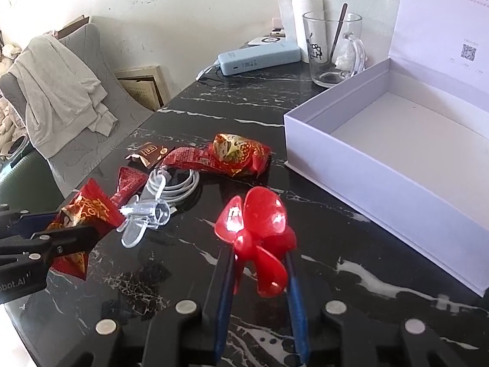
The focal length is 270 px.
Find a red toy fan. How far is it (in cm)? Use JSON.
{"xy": [258, 233], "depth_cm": 11.9}
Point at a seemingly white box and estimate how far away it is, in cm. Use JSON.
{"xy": [424, 141], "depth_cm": 26.3}
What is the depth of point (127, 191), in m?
0.26
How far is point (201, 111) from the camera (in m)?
0.38
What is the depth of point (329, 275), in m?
0.18
